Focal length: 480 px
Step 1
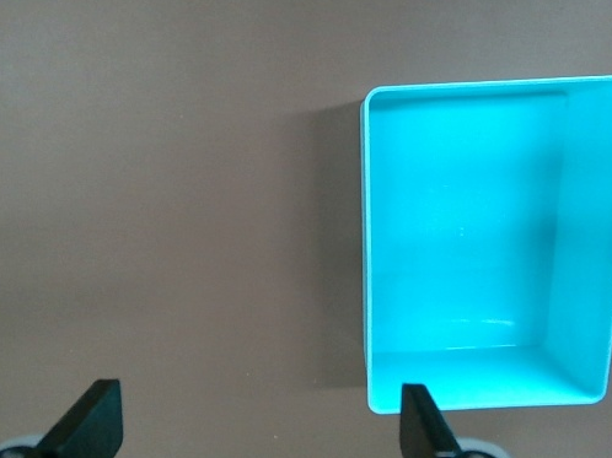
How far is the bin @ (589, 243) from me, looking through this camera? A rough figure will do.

About 0.48 metres

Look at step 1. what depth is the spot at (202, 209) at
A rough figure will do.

About 0.53 metres

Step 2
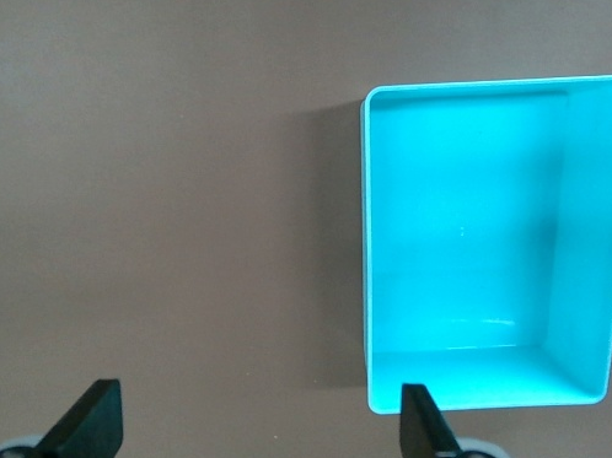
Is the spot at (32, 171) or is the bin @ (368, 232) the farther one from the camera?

The spot at (32, 171)

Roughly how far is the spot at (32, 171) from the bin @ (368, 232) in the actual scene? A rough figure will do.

About 0.37 metres

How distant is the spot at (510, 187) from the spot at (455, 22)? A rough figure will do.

About 0.19 metres

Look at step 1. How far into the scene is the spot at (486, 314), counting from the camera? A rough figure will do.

About 0.57 metres

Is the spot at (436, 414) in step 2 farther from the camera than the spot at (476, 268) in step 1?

No

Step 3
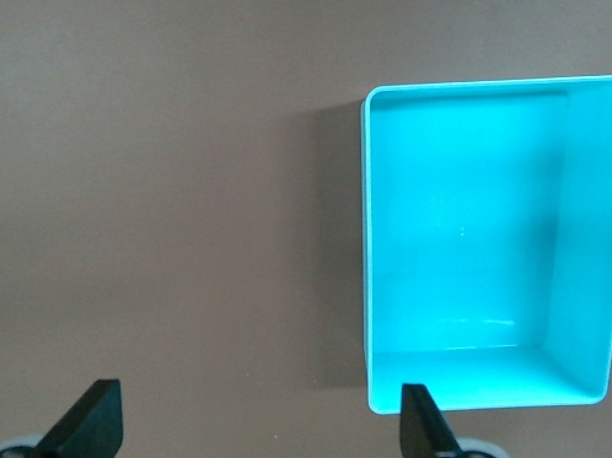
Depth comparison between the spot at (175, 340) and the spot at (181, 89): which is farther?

The spot at (175, 340)

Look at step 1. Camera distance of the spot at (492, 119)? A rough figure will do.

About 0.51 metres

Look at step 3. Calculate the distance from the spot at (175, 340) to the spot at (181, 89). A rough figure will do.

About 0.29 metres

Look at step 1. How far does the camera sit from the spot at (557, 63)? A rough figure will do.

About 0.50 metres

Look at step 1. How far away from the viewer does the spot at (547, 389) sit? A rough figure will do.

About 0.50 metres

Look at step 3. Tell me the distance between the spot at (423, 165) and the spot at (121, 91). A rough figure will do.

About 0.33 metres

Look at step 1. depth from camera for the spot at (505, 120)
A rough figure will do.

About 0.51 metres

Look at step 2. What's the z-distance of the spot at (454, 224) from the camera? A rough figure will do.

About 0.54 metres

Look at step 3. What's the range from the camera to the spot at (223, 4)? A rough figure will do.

About 0.47 metres

